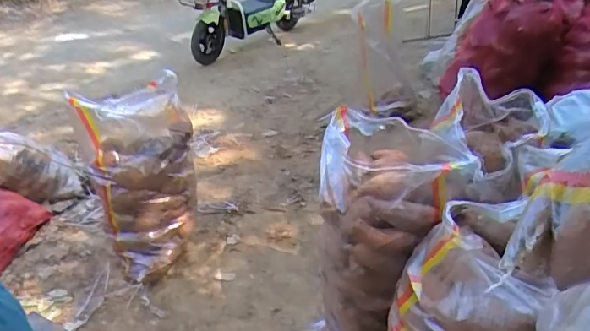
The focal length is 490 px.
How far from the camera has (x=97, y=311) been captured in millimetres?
1675

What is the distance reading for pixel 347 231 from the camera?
1.016 metres

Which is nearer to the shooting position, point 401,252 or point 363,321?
point 401,252

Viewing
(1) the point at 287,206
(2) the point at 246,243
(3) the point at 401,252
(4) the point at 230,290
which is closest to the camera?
(3) the point at 401,252

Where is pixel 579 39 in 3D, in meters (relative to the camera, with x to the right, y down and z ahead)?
(1.295, -0.575, 2.250)

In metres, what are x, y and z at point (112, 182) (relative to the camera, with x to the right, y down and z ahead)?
(-0.599, 0.057, 1.626)

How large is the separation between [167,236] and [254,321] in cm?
44.4

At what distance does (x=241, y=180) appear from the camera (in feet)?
8.133

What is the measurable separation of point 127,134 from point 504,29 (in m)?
1.660

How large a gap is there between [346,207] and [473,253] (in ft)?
1.301

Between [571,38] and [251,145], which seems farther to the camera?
[251,145]

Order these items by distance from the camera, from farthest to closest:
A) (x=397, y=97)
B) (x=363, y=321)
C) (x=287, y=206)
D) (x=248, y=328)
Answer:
(x=397, y=97) → (x=287, y=206) → (x=248, y=328) → (x=363, y=321)

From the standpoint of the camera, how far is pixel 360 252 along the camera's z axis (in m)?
1.007

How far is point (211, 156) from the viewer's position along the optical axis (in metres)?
2.762

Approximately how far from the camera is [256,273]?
5.893ft

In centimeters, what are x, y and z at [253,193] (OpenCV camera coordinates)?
(-18.8, 12.7, 222.0)

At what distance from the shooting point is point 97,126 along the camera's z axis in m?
1.516

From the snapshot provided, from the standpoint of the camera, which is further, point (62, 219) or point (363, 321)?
point (62, 219)

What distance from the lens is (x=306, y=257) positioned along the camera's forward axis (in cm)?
188.5

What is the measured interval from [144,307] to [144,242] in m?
0.224

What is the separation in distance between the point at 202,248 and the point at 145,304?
35.8 cm

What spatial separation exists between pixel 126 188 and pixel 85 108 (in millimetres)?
306

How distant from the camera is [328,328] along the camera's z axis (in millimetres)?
1324
